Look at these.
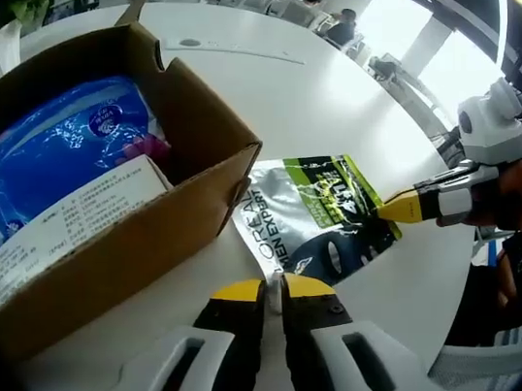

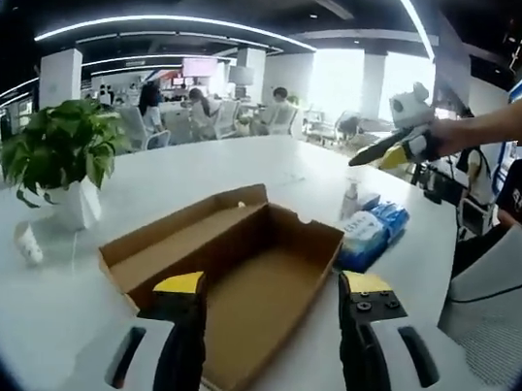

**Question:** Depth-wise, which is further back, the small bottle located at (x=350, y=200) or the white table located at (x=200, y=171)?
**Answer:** That would be the white table.

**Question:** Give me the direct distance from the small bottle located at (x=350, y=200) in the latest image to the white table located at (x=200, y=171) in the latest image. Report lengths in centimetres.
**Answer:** About 50.4 cm, straight-line.

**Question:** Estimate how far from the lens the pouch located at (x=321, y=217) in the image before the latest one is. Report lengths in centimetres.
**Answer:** Its depth is about 16.5 cm.

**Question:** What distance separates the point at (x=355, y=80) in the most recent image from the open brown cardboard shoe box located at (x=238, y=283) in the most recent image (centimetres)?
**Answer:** Straight line: 545.7 cm.

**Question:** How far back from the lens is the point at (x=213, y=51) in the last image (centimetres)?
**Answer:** I'd say 541.2 cm.

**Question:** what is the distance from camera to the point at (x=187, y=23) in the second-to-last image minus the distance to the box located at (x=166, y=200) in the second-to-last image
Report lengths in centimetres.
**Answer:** The point at (x=187, y=23) in the second-to-last image is farther by 28.5 cm.

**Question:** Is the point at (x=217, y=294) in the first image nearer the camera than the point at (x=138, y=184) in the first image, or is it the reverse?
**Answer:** The point at (x=138, y=184) in the first image is closer.

